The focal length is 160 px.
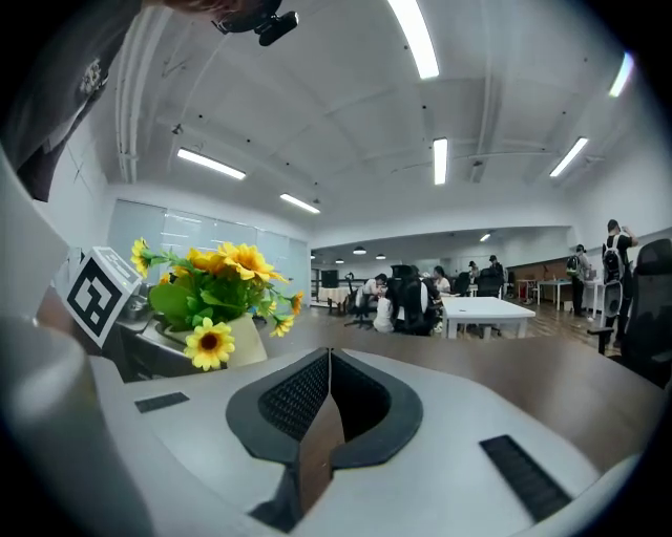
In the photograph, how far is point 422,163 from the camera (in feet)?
9.617

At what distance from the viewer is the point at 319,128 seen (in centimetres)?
229.0

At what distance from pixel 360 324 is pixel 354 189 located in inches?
143.88

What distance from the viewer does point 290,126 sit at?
2.194 metres

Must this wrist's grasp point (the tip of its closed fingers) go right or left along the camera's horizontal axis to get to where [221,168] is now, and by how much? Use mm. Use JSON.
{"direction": "left", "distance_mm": 1897}

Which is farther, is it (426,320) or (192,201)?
(192,201)

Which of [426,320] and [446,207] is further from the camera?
[446,207]

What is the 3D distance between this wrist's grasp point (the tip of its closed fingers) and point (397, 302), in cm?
205.2

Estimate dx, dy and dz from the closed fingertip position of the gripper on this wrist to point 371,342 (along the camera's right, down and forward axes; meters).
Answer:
(0.138, 0.214, 0.439)

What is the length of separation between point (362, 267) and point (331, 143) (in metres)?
4.279

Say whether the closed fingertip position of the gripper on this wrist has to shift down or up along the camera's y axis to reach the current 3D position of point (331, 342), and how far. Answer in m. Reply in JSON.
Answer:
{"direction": "down", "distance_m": 0.215}

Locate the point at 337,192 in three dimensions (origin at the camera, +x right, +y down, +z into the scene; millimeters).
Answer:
(66, -2321, 4489)

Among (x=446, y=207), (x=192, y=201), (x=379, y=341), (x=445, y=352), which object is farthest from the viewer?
(x=446, y=207)

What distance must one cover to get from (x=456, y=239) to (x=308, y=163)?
526.3 centimetres

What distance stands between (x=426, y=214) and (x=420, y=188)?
0.773 meters

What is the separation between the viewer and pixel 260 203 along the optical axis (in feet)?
12.992

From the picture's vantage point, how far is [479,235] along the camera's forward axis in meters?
4.268

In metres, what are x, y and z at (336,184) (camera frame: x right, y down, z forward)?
(0.032, -2.370, 4.079)

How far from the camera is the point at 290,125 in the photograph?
7.128ft

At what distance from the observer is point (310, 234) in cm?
551.3

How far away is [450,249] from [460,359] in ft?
19.366

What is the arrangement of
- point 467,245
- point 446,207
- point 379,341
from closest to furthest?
point 379,341, point 446,207, point 467,245

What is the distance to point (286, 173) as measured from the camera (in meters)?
3.428

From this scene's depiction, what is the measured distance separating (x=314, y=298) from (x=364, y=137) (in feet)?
16.586

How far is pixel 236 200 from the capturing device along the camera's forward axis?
342.4 cm

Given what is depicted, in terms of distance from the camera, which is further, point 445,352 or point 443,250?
point 443,250

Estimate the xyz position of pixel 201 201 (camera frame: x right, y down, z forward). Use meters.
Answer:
(-2.974, -1.507, 2.747)
